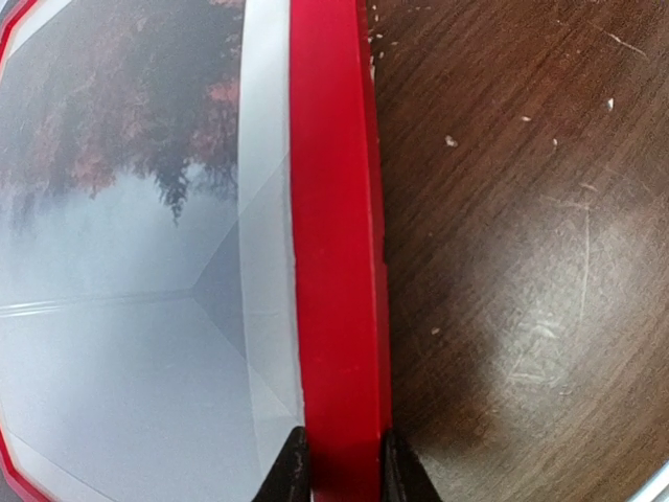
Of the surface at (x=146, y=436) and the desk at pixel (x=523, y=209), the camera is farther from the surface at (x=146, y=436).
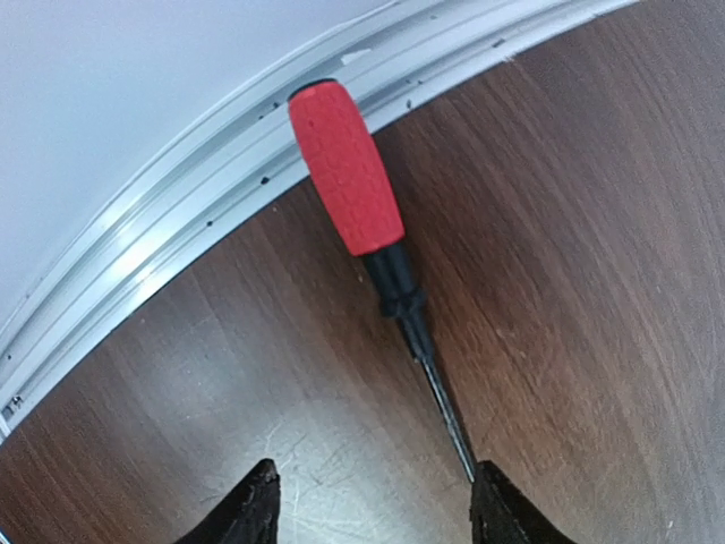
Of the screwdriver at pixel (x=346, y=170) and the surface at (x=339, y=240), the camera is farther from the surface at (x=339, y=240).
